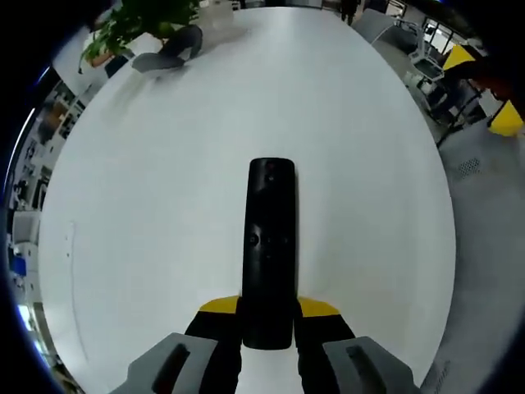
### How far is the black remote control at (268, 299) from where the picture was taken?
10.4 centimeters

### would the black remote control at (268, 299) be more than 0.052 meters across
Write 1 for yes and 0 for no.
0

